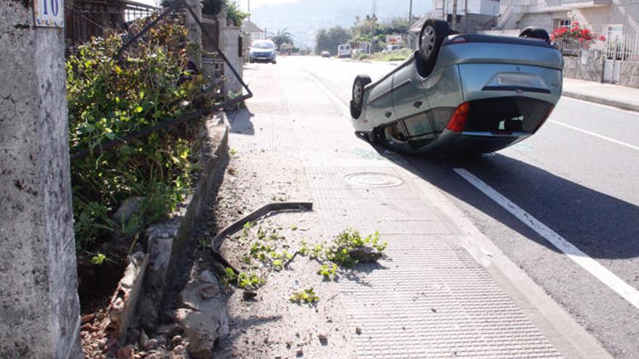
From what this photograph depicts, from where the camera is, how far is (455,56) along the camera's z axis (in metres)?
7.46

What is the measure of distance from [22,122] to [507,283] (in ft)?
11.9

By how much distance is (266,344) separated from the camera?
3.84 meters

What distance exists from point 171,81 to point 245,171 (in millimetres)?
2839

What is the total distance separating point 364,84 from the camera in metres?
10.8

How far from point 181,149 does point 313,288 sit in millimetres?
1644

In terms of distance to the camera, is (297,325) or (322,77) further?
(322,77)

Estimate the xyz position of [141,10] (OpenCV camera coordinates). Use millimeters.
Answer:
(-3002, -2849, 10859)

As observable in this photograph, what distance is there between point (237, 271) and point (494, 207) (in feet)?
10.7

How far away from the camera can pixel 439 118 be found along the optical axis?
7980 millimetres

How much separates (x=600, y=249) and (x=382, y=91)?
4.65 metres

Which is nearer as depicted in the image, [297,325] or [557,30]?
[297,325]

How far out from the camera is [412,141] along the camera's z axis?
29.4 feet

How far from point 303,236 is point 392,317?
64.1 inches

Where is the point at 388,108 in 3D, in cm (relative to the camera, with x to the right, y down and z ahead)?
(101, -103, 936)

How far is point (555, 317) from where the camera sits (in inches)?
171

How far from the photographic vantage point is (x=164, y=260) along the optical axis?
4.20 metres

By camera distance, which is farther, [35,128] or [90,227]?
[90,227]

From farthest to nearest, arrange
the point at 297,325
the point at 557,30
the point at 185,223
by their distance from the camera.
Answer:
1. the point at 557,30
2. the point at 185,223
3. the point at 297,325

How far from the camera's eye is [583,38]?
31.2m

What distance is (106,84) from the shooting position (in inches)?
194

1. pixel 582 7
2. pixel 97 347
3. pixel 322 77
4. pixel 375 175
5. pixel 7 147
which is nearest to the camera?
pixel 7 147

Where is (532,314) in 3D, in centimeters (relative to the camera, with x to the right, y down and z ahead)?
(143, 91, 434)
